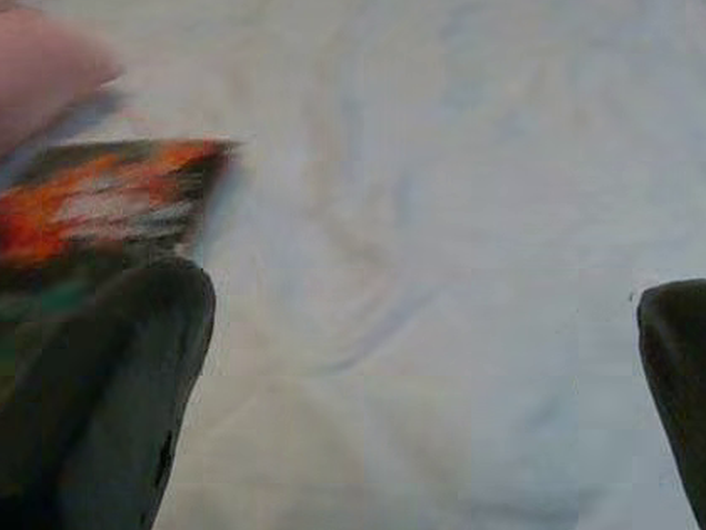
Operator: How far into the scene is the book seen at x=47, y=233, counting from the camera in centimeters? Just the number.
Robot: 39.0
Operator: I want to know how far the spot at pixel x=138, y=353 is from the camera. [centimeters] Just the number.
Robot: 7.5
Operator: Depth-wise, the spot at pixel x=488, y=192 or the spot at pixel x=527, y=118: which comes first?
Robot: spot at pixel x=488, y=192
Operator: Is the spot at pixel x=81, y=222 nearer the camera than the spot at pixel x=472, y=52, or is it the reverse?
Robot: spot at pixel x=81, y=222
